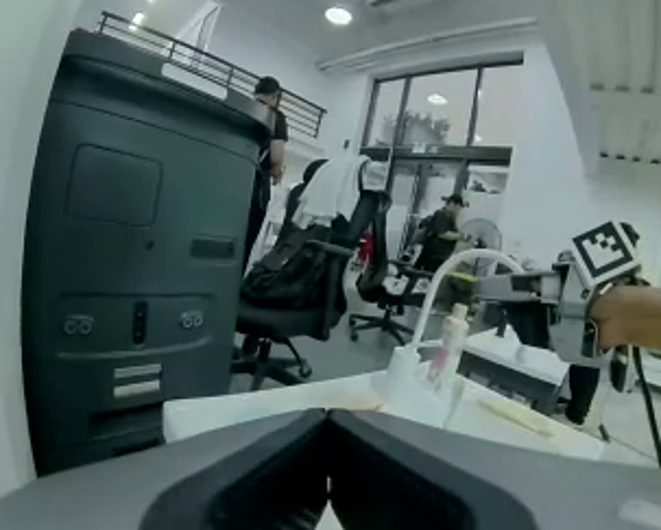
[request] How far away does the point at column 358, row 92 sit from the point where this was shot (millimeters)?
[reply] Around 6480 mm
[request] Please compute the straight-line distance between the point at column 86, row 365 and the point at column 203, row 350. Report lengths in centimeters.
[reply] Around 25.8 cm
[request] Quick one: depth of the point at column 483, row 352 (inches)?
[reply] Around 47.1 in
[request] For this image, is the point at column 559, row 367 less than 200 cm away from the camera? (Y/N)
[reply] Y
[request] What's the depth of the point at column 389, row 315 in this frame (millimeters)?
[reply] Around 2587 mm
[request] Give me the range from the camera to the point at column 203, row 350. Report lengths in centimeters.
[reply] Around 71.3 cm
